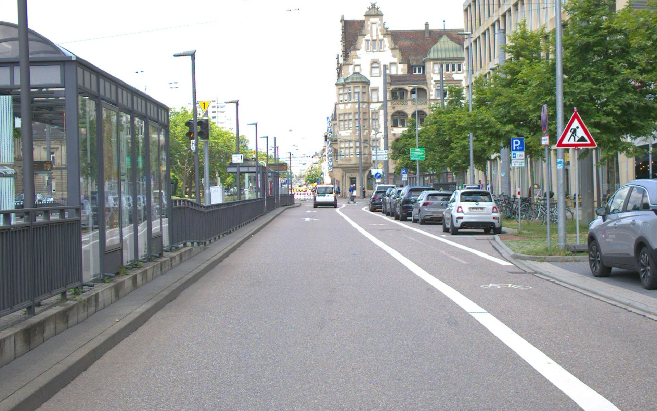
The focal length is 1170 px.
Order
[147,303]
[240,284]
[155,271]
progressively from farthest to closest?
[240,284]
[155,271]
[147,303]

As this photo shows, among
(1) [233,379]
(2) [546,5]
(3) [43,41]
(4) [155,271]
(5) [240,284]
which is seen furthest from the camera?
(2) [546,5]

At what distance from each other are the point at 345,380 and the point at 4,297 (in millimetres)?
2810

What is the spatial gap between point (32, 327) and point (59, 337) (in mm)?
820

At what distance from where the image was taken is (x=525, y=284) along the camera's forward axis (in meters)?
19.3

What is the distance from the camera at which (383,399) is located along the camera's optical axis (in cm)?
852

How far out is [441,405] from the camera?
840cm

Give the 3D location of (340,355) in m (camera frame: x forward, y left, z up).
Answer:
(10.72, -0.13, -1.40)

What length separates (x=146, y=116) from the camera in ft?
60.1

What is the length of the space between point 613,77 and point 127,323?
83.5 feet

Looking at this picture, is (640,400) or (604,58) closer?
(640,400)

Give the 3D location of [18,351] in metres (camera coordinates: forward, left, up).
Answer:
(9.19, 2.41, -1.17)

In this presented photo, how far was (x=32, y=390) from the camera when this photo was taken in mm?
8176

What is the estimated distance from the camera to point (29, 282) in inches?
403

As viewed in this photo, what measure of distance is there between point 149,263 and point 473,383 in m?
8.63

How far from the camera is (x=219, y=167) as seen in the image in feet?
103

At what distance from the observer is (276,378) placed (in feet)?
30.9

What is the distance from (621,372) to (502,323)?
10.9ft

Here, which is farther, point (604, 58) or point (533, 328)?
point (604, 58)

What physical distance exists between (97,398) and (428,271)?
44.7 feet

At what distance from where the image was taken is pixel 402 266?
23.0m

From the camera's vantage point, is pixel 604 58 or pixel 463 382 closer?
pixel 463 382

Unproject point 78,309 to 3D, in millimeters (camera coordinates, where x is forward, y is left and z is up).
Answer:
(11511, 2429, -1052)
